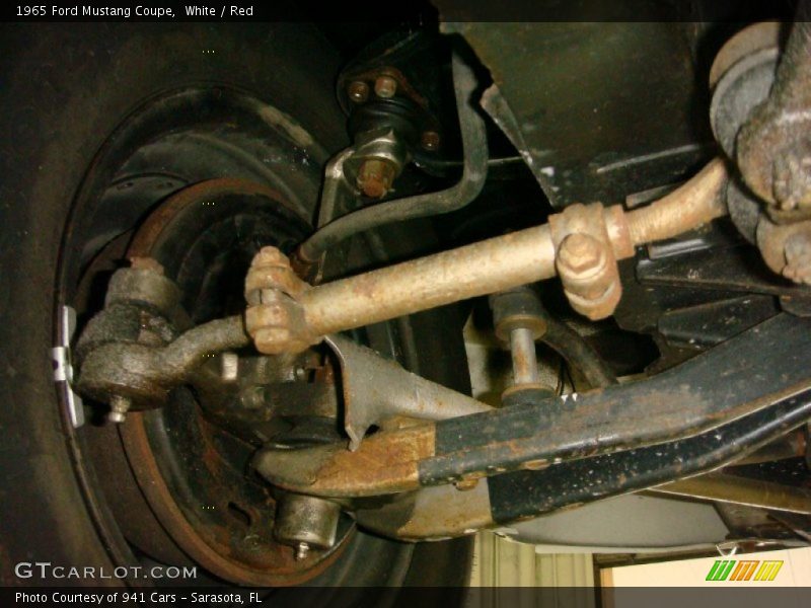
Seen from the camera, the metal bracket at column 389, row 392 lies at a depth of sixty-three centimetres.
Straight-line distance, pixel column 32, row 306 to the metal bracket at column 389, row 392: twenty-one centimetres.
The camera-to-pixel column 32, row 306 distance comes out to fifty-one centimetres.
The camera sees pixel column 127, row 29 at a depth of fifty-eight centimetres.
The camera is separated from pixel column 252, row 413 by sixty-seven centimetres.
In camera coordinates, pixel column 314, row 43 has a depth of seventy-six centimetres.
